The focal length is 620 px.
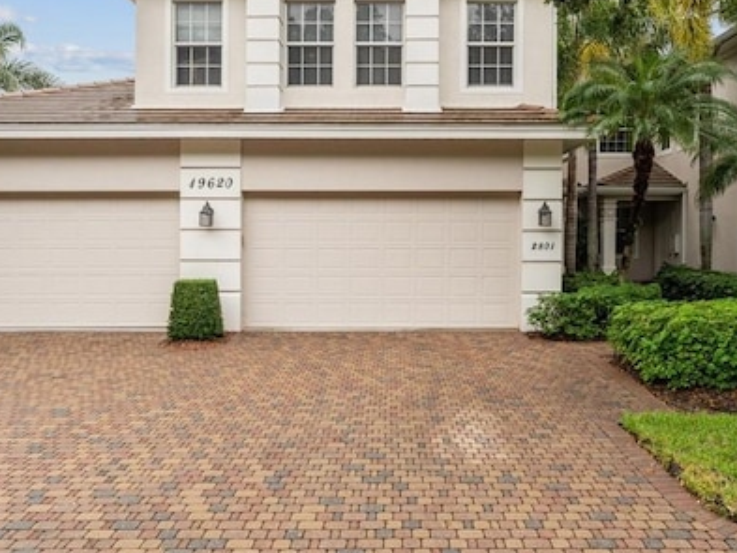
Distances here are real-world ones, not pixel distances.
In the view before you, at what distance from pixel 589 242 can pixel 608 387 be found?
9093 mm

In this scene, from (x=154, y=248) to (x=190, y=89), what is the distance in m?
3.02

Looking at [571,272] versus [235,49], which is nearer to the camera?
[235,49]

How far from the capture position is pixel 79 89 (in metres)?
12.8

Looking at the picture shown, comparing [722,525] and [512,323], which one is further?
[512,323]

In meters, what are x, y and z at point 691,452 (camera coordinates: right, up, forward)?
(2.61, -1.42, 5.02)

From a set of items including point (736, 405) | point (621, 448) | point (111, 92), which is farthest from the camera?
point (111, 92)

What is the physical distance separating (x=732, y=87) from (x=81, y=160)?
1562 centimetres

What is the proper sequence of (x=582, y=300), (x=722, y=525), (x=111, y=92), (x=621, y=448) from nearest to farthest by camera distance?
(x=722, y=525), (x=621, y=448), (x=582, y=300), (x=111, y=92)

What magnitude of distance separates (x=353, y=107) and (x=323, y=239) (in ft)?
8.19

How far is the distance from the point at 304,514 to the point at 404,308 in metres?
6.90

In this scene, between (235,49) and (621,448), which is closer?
(621,448)

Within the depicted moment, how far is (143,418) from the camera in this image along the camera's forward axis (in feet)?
21.2

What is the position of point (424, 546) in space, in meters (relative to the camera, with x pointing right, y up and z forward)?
(0.35, -1.64, 3.91)

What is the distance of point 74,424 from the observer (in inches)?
247

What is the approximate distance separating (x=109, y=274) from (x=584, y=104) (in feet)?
30.4

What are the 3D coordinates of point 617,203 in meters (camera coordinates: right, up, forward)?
(7.42, 2.18, 18.09)

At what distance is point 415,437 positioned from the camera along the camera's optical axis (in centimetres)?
580

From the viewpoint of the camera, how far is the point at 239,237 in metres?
10.9

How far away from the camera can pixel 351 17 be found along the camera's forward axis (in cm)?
1115

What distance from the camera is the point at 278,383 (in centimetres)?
777

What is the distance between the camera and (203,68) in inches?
452

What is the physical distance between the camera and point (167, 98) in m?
11.4
